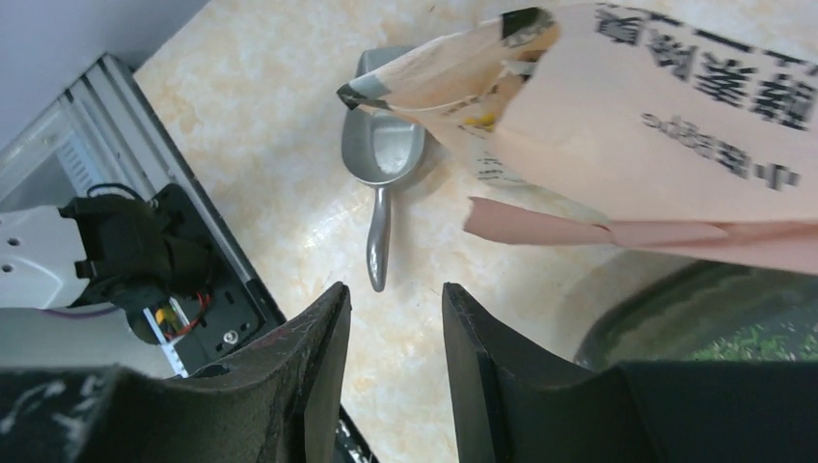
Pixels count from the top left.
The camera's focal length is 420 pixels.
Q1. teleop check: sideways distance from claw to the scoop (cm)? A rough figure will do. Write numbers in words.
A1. left by two centimetres

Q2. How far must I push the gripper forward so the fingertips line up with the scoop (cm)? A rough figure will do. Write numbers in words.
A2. twenty-seven centimetres

